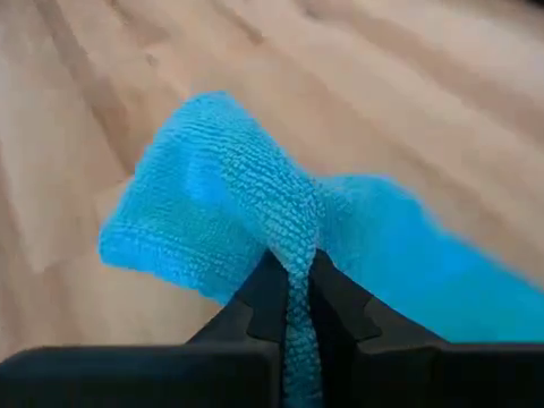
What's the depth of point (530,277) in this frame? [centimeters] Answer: Roughly 19 cm.
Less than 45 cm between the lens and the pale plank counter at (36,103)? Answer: Yes.
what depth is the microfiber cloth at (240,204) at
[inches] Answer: Roughly 4 in.
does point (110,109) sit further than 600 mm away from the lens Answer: No.
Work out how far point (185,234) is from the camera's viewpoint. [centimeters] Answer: Roughly 12 cm.
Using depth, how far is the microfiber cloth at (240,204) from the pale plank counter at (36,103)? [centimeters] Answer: Roughly 27 cm.
